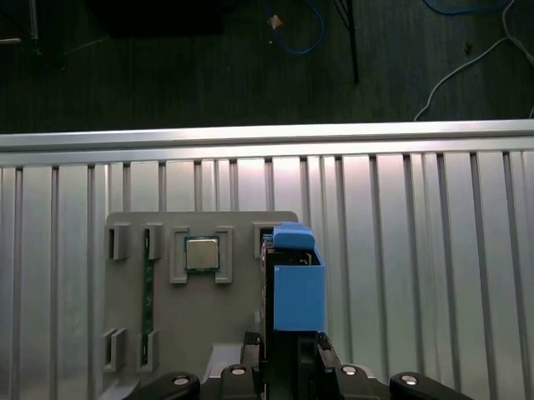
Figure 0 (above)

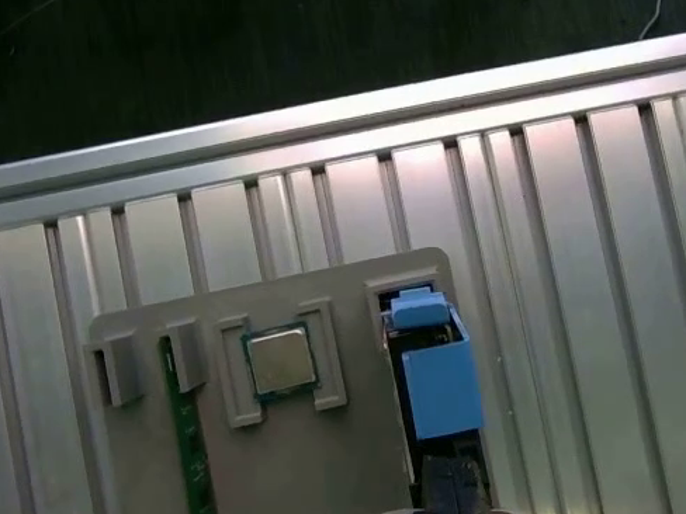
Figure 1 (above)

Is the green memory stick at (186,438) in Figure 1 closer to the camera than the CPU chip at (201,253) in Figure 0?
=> yes
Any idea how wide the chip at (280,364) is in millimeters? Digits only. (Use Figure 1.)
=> 32
